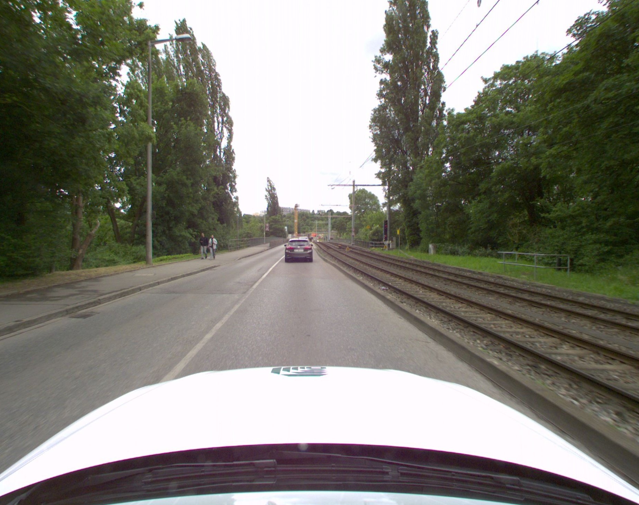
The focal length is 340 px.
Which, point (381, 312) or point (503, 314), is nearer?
point (381, 312)

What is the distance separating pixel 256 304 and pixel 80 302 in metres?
3.93

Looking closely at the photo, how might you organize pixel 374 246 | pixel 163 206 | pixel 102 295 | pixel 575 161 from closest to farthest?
pixel 102 295 → pixel 575 161 → pixel 163 206 → pixel 374 246

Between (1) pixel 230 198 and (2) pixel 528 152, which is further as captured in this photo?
(1) pixel 230 198

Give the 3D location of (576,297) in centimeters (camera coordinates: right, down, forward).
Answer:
(832, 141, 1177)

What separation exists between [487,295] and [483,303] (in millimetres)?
1648

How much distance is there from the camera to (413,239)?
125 ft

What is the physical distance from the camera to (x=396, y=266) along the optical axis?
21423mm

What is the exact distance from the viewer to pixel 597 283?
42.3ft

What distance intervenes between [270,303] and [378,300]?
2591 mm

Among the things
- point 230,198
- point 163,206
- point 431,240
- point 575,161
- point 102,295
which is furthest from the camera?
point 230,198

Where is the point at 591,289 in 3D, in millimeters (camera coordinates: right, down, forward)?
(9201, 1211, 12314)

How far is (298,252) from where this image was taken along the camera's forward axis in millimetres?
20298

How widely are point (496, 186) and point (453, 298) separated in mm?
15366

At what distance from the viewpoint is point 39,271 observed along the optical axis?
1064 cm

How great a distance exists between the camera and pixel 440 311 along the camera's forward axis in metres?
8.57

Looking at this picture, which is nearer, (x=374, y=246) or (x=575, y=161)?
(x=575, y=161)

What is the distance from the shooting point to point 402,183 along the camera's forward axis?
123 feet

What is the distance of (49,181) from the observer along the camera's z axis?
32.4ft

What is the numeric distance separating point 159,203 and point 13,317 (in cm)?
2022

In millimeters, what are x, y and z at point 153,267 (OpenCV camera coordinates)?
(-7680, 701, 14941)

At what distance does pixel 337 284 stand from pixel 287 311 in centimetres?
418

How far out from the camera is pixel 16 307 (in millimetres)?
6659
